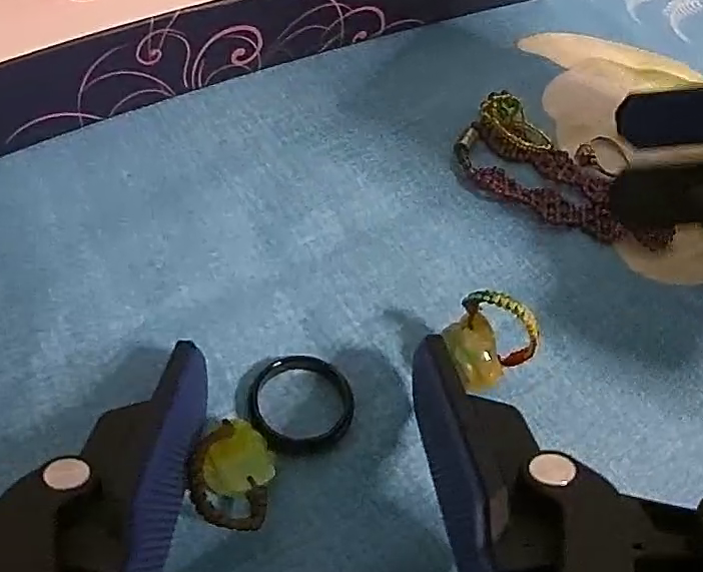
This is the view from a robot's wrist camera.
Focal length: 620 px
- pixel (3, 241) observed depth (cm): 14
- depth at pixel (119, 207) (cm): 15
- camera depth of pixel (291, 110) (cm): 18
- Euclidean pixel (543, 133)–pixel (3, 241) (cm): 17
